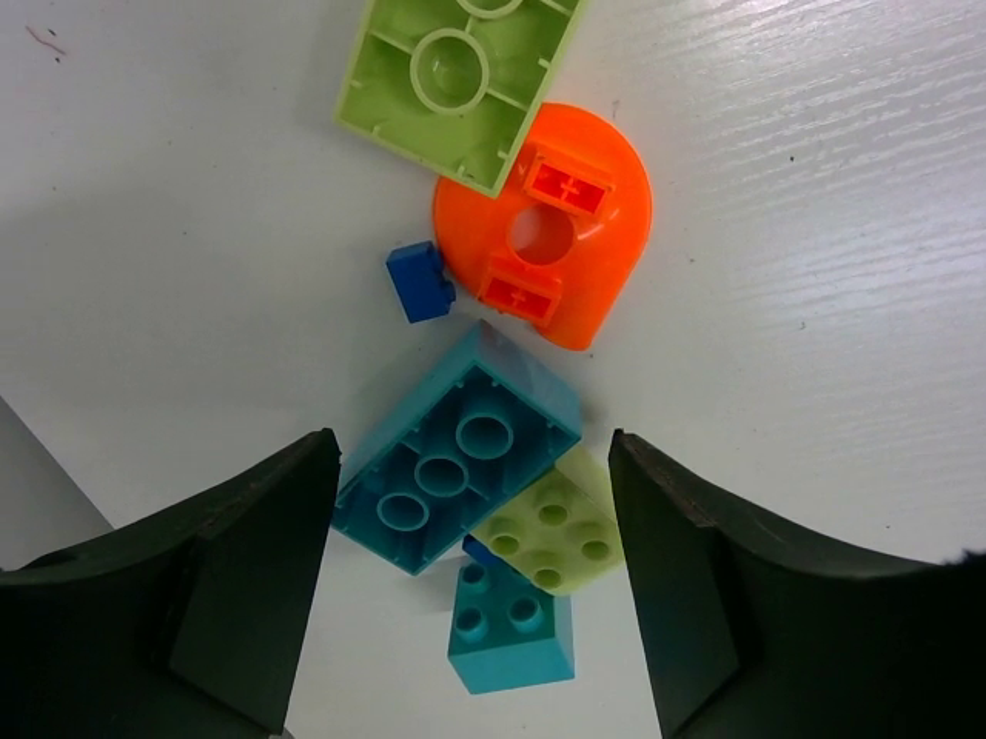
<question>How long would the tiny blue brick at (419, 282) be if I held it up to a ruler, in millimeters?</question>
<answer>Approx. 17 mm</answer>
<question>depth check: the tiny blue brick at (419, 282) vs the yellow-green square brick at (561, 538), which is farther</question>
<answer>The yellow-green square brick</answer>
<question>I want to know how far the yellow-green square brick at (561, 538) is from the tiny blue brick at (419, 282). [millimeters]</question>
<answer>Approx. 74 mm</answer>
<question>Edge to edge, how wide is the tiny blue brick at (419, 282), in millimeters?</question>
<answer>Approx. 11 mm</answer>
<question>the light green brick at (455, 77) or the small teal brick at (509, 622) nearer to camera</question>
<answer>The light green brick</answer>
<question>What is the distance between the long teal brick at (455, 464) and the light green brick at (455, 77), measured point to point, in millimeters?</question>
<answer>Approx. 81 mm</answer>
